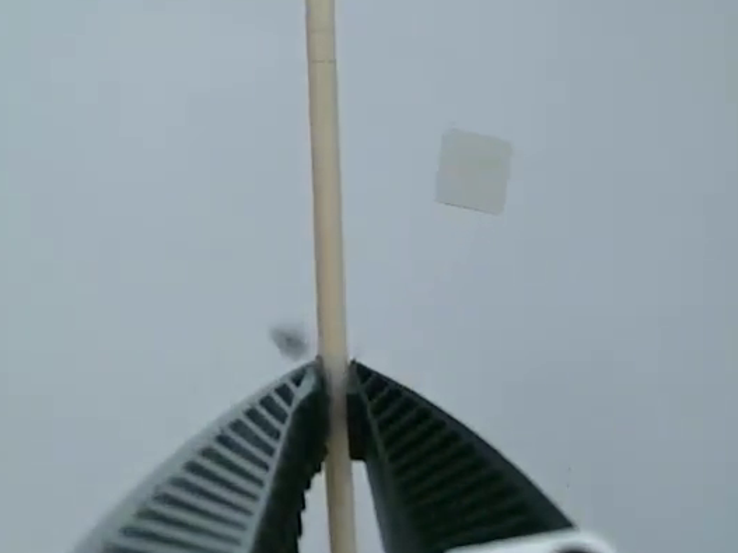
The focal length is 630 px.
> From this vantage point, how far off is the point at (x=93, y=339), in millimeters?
400 millimeters
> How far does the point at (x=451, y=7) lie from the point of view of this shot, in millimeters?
419 millimeters
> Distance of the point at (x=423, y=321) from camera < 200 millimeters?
No
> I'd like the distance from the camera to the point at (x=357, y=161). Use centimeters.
42.0 centimeters
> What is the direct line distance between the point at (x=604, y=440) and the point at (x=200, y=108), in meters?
0.375 meters
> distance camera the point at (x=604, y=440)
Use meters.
0.481 meters
